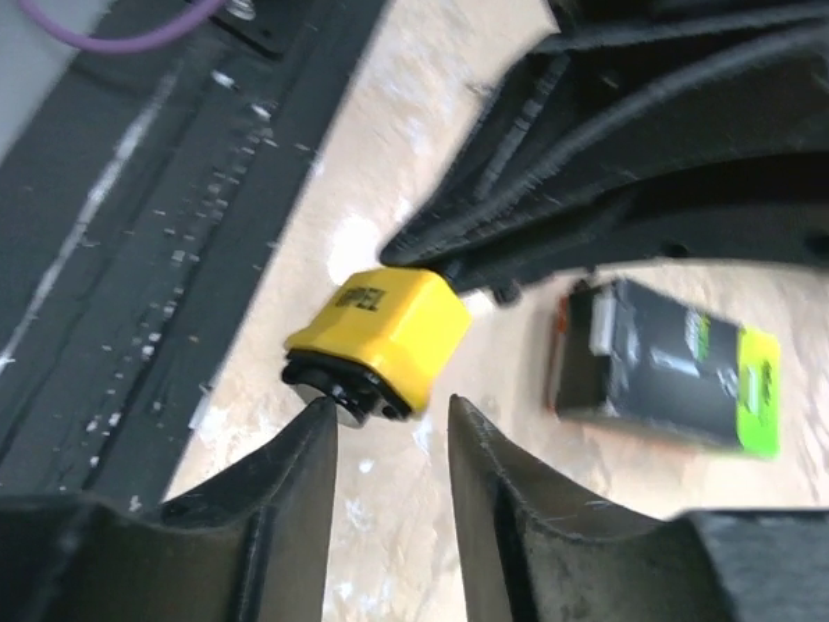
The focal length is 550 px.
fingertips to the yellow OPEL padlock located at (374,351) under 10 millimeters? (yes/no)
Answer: no
